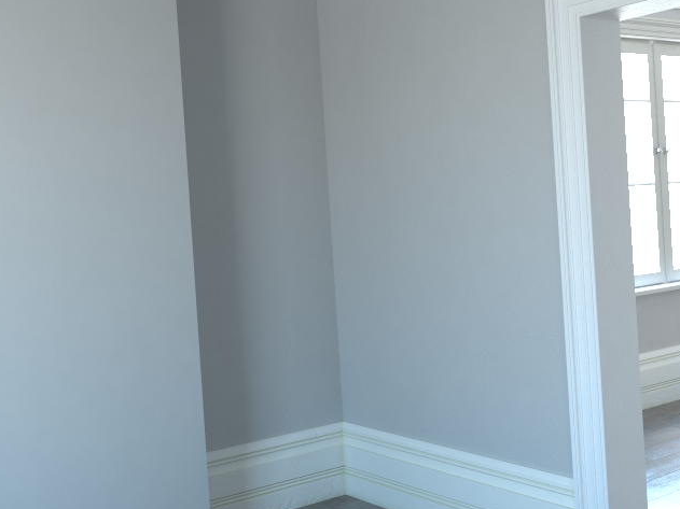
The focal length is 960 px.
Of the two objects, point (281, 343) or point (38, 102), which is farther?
point (281, 343)

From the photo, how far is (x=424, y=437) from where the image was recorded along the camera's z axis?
4.35 m

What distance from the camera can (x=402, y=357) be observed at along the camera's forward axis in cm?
443

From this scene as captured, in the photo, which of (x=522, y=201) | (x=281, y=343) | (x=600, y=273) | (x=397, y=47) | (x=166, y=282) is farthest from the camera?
(x=281, y=343)

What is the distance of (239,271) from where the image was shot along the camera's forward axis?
4506mm

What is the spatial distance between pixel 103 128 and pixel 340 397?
1.86 m

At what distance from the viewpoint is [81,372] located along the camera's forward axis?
378 cm

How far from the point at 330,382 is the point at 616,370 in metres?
1.68

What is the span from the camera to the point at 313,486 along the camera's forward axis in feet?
15.4

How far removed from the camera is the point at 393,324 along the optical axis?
4.46 meters

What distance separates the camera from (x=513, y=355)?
3.84m

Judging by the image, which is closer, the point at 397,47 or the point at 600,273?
the point at 600,273

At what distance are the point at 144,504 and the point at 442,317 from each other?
1.46 meters

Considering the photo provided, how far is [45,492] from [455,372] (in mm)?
1727

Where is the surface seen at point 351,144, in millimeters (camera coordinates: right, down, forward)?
(58, -532, 4610)

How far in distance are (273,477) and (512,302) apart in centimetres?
152

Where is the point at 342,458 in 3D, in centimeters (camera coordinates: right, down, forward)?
(1, 102, 480)

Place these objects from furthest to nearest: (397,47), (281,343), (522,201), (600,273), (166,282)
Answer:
(281,343)
(397,47)
(166,282)
(522,201)
(600,273)

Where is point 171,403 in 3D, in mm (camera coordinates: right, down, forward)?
(-698, 617, 4002)

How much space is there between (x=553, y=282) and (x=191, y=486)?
1731 mm

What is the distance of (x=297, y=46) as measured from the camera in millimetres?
4685

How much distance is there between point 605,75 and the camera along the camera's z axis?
3.49 meters

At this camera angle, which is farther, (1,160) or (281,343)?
(281,343)
